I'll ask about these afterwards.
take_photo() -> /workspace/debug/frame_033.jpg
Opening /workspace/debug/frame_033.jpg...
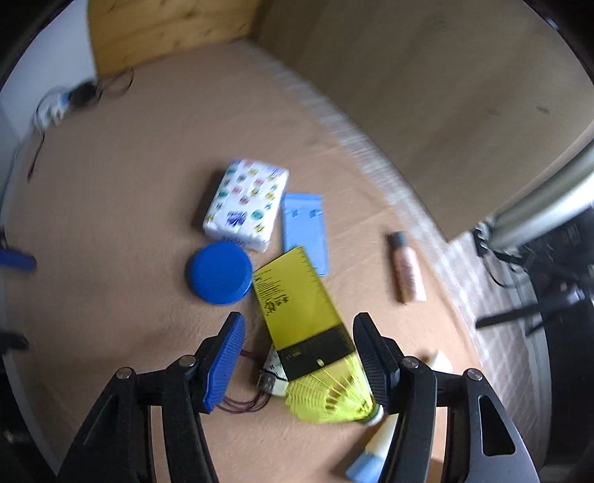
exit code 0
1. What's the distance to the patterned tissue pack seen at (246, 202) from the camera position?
17.4 cm
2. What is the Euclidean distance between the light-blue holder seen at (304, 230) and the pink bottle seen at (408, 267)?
10.4 cm
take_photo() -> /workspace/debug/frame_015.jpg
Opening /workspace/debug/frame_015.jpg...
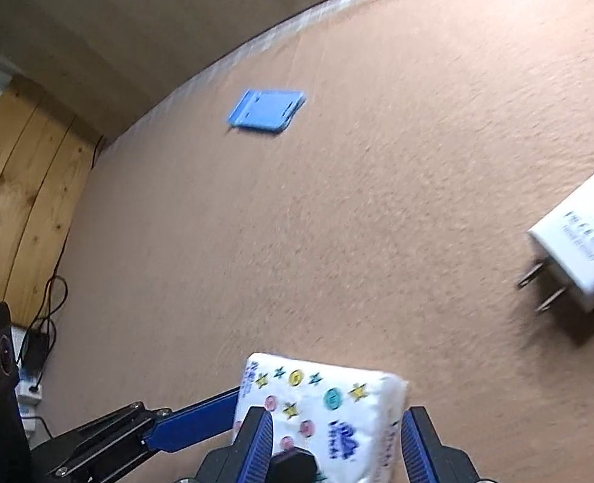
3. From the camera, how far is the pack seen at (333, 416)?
13.1 cm
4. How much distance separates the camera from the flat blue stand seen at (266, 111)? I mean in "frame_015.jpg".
30.0 cm
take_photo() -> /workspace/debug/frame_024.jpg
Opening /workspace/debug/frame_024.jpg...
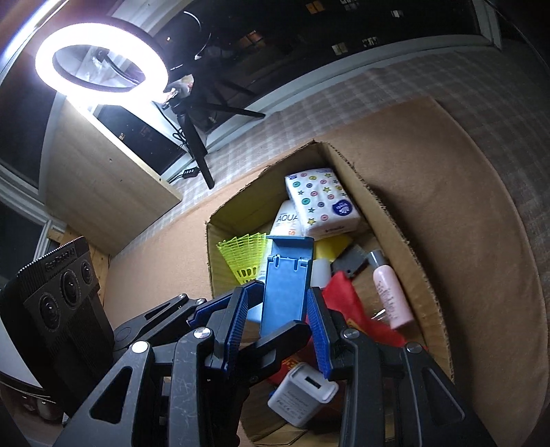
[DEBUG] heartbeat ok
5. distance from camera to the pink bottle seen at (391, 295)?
14.5 cm
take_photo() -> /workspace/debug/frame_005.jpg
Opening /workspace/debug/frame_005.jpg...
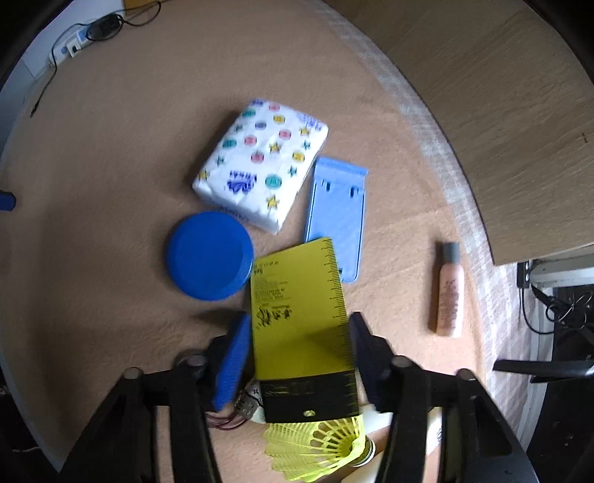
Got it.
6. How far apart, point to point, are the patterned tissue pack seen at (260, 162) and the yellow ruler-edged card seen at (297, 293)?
7.1 cm
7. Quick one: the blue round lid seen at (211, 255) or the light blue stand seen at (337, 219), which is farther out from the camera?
the light blue stand
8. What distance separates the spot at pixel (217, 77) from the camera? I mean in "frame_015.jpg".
42.5 cm
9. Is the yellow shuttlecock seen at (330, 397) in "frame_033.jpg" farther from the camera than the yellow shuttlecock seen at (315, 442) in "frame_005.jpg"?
yes
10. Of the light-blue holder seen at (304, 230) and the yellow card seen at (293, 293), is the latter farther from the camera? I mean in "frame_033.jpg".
no
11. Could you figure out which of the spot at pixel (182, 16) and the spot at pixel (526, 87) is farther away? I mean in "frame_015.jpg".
the spot at pixel (182, 16)
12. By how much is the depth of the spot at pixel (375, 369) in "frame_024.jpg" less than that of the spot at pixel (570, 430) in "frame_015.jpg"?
4.0 cm
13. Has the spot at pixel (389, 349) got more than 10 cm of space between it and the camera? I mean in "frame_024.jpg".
no
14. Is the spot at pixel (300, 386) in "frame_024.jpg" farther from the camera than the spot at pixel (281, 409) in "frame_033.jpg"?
no
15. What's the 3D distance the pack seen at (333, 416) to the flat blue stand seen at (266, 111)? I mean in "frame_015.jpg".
24.5 cm
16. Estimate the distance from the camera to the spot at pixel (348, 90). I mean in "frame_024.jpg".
30.1 cm
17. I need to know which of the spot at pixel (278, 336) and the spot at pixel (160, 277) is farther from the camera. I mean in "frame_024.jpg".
the spot at pixel (160, 277)
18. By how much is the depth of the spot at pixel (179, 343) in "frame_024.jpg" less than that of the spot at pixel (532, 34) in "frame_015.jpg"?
10.4 cm
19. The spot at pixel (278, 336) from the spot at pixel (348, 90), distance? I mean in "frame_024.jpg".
40.0 cm
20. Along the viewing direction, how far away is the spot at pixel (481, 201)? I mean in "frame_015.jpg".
15.8 cm
